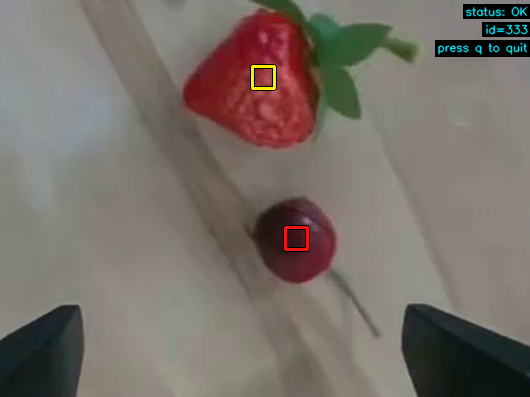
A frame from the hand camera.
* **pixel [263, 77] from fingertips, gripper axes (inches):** 0 to the right, 2 up, 1 forward
